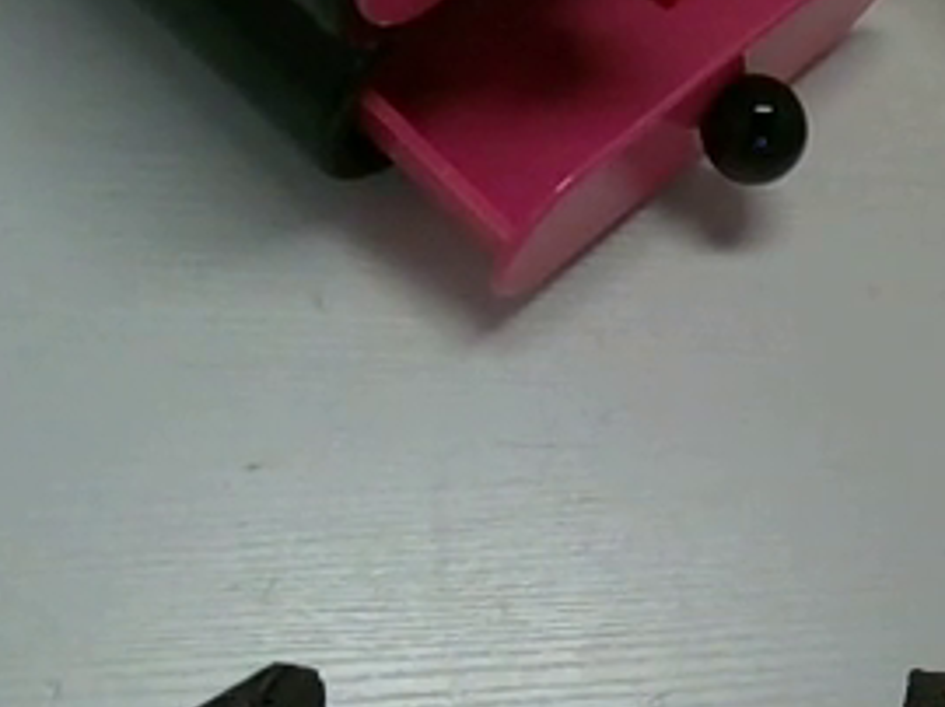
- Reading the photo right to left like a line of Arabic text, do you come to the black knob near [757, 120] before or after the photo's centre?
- before
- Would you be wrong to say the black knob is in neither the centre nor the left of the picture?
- no
